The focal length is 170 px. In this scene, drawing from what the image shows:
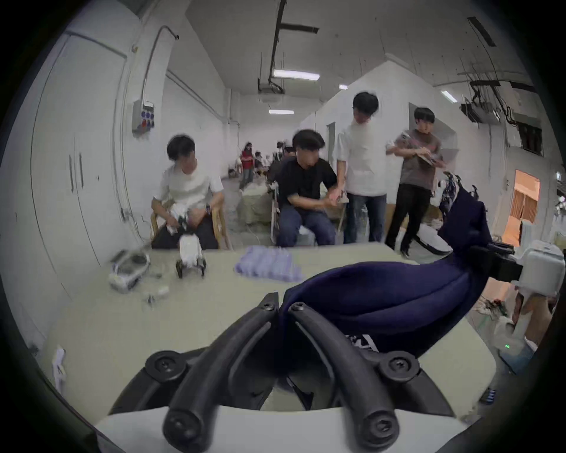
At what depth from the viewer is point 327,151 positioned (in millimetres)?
5214

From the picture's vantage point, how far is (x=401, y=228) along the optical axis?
224.2 cm

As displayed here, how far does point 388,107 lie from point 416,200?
1871mm

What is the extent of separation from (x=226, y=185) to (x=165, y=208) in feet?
19.709

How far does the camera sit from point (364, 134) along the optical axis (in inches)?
46.53

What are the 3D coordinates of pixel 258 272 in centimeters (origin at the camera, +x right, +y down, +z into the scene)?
(-11.3, 21.5, 76.4)

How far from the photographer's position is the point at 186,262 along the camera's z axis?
0.724 meters

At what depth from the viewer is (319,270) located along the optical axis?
0.828 metres

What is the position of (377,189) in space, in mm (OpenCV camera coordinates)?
(839, -339, 1324)

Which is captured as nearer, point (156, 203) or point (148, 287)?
point (148, 287)

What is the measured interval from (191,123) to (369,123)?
503.6 cm

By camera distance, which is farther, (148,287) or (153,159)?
(153,159)

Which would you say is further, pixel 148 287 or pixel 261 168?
pixel 261 168

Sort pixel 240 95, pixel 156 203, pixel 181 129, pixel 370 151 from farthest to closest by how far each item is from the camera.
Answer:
pixel 240 95
pixel 181 129
pixel 370 151
pixel 156 203

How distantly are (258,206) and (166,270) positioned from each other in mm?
1835

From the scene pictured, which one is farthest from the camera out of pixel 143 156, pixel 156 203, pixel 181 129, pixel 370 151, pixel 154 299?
pixel 181 129

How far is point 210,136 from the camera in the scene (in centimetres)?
575.2

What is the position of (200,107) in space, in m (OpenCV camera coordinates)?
(-2.812, -4.071, 4.307)

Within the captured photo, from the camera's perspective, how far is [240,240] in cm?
220.0

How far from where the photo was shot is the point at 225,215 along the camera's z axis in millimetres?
3140

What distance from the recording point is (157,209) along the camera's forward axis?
102.1 centimetres

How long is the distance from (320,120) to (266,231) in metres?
5.094

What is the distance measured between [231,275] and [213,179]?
31.37 inches
